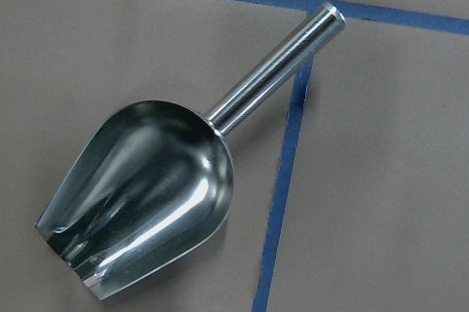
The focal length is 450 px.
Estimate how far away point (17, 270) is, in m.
0.31
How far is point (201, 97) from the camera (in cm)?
29.2
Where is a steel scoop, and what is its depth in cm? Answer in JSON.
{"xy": [140, 191], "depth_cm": 27.5}
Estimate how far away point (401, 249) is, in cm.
29.5
